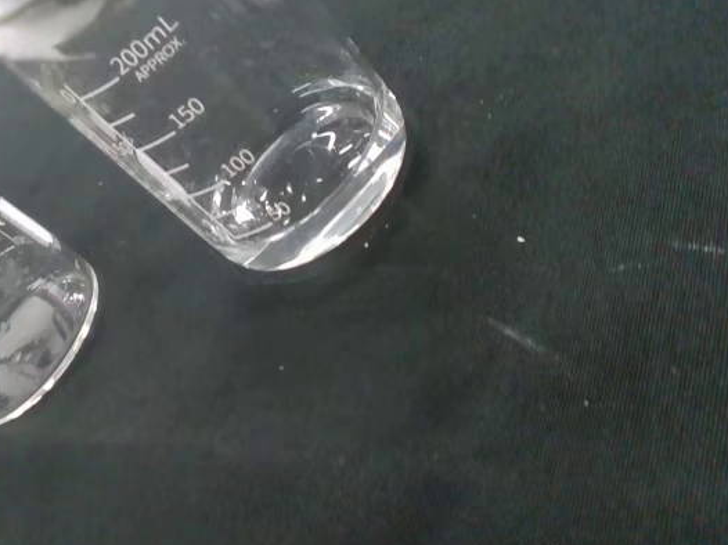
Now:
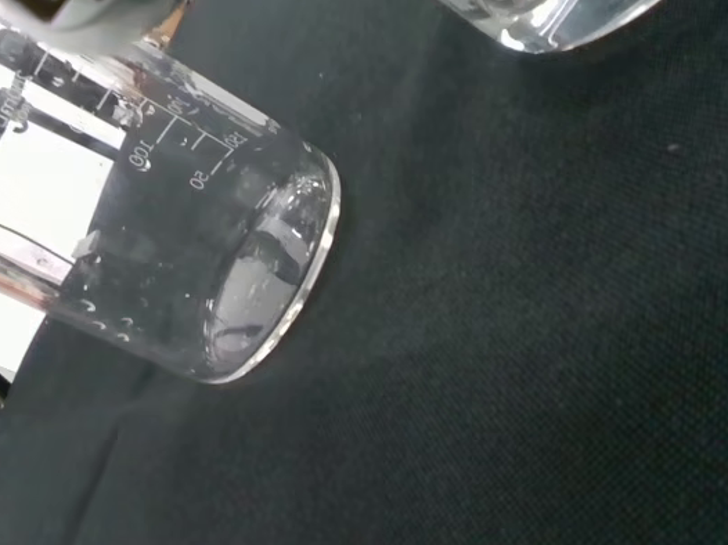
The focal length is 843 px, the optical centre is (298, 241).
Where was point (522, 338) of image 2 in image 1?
[184, 456]
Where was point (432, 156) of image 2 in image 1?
[163, 304]
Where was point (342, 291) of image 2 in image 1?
[85, 382]
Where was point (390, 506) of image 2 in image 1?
out of view
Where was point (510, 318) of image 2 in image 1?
[181, 442]
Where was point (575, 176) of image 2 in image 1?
[235, 361]
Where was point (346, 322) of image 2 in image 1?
[84, 408]
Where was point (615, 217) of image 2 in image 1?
[246, 398]
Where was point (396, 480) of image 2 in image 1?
[95, 529]
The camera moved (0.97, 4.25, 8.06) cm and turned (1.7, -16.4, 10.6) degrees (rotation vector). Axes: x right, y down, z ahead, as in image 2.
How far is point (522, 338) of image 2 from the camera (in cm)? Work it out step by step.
Same point in image 1: (184, 456)
Lens distortion: small
Without the rotation = (184, 456) rotated by (-1.7, 16.4, -10.6) degrees = (471, 480)
Disparity in y = 480 - 338 = 142 px
Pixels from centre = 480 - 241 = 239 px
Depth = (focal length * move down - pixels from centre * move ahead) / disparity = (843 * 4.25 - 239 * 8.06) / 142 = (3582.75 - 1926.34) / 142 = 1656.41 / 142 = 11.7 cm
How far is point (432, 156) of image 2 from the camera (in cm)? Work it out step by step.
Same point in image 1: (163, 304)
Lens distortion: small
Without the rotation = (163, 304) rotated by (-1.7, 16.4, -10.6) degrees = (421, 330)
Disparity in y = 330 - 156 = 174 px
Pixels from centre = 330 - 241 = 89 px
Depth = (focal length * move down - pixels from centre * move ahead) / disparity = (843 * 4.25 - 89 * 8.06) / 174 = (3582.75 - 717.34) / 174 = 2865.41 / 174 = 16.5 cm
